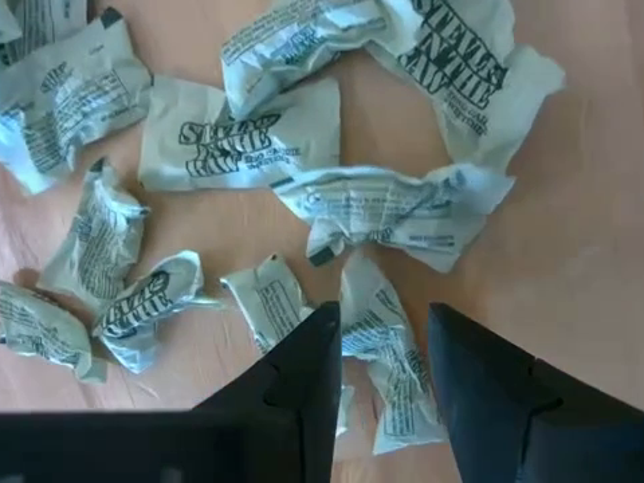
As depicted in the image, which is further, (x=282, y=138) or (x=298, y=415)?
(x=282, y=138)

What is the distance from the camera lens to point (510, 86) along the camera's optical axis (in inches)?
3.69

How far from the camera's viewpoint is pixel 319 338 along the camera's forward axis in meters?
0.084

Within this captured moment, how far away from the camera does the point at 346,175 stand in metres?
0.105

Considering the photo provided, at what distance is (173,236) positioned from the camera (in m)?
0.137

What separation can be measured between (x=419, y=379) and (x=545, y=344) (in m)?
0.034

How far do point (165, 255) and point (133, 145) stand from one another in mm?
35

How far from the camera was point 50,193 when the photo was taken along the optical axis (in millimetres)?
148

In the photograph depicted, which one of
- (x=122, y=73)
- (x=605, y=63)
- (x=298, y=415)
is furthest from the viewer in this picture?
(x=122, y=73)

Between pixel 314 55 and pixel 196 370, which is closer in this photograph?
pixel 314 55

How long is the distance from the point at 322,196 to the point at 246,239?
34 millimetres

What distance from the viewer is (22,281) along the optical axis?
160 mm

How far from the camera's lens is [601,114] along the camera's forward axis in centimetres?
9.6

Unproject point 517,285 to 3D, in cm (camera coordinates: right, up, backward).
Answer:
(5.0, -1.1, -10.9)

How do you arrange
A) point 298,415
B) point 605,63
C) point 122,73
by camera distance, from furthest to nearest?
1. point 122,73
2. point 605,63
3. point 298,415

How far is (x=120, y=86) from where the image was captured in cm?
12.6

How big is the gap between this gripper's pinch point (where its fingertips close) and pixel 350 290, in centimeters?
1.4

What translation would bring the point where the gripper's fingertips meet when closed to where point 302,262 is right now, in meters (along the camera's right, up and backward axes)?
(-0.022, 0.014, -0.017)

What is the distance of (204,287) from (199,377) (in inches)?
1.26

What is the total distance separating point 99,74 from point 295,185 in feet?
0.218

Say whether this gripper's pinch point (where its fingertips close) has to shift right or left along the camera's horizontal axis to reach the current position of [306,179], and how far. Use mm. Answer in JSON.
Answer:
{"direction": "left", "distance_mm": 20}

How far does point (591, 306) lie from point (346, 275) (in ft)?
0.205

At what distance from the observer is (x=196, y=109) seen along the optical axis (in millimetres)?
124

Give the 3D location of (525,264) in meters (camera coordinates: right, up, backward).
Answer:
(0.052, -0.006, -0.107)

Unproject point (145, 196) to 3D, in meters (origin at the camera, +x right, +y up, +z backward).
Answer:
(-0.054, 0.014, -0.137)

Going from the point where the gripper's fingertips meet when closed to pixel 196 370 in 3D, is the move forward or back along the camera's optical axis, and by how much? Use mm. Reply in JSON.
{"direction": "forward", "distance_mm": 37}
